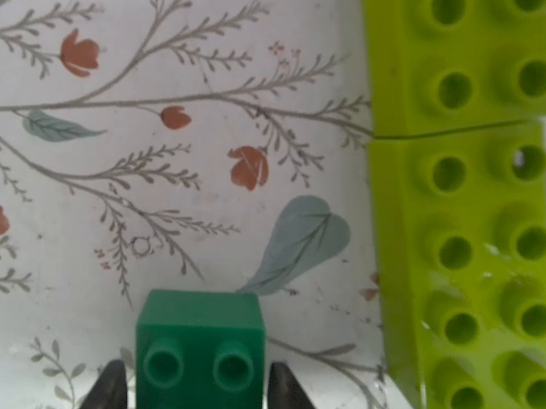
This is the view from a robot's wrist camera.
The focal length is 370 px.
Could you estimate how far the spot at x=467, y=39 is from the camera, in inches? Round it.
About 3 inches
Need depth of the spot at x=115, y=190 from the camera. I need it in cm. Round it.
About 10 centimetres
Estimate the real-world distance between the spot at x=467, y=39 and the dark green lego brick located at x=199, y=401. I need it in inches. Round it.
About 4 inches
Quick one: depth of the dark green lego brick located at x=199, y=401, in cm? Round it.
About 8 centimetres
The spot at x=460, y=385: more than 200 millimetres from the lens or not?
No
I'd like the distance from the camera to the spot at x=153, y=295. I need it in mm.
About 97 millimetres
